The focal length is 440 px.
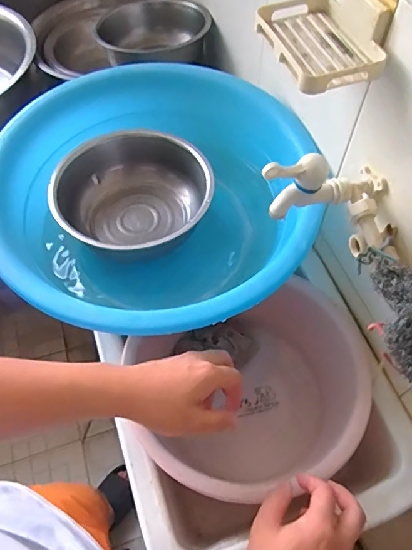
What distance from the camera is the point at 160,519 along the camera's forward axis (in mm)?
491

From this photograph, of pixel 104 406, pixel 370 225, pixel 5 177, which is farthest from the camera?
pixel 5 177

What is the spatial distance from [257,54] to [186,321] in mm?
482

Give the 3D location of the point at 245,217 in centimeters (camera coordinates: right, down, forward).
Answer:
(6.0, -8.7, 66.9)

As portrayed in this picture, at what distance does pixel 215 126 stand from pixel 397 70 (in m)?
0.321

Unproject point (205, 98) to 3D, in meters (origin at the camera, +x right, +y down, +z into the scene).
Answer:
(0.000, -0.266, 0.660)

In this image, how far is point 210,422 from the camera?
1.368 feet

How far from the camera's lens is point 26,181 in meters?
0.611

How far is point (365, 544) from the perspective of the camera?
73.3cm

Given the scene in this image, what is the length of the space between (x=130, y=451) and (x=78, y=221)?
0.306m

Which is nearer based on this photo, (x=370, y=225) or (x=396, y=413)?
(x=370, y=225)

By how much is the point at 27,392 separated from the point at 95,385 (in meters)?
0.055

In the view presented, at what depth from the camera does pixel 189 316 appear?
45.9 centimetres

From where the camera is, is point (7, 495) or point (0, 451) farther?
point (0, 451)

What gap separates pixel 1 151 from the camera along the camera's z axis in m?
0.580

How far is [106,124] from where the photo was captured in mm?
684

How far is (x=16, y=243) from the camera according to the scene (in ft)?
1.858

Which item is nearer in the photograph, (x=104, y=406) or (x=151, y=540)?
(x=104, y=406)

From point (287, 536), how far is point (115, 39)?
0.894m

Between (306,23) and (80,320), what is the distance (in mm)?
386

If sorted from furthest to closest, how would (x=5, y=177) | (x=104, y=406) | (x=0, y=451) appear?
(x=0, y=451) → (x=5, y=177) → (x=104, y=406)

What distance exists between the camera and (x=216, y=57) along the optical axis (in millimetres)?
870

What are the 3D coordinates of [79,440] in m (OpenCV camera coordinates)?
(-0.374, 0.488, 1.294)
